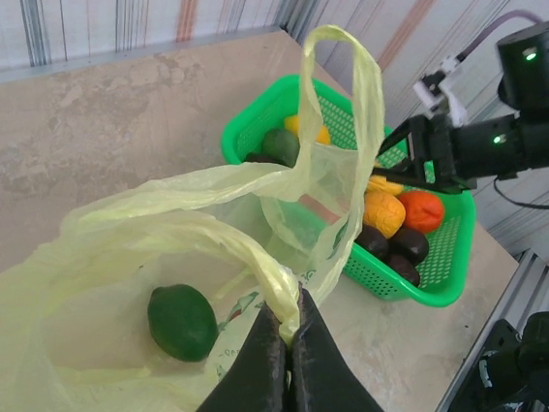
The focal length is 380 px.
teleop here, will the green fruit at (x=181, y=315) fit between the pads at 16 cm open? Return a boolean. true
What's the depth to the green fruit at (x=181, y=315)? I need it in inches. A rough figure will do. 15 in
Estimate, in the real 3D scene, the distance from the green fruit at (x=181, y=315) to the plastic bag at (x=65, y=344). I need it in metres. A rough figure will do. 0.12 m
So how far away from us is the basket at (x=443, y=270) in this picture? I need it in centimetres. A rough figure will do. 52 cm
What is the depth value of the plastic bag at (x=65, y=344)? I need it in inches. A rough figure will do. 14 in
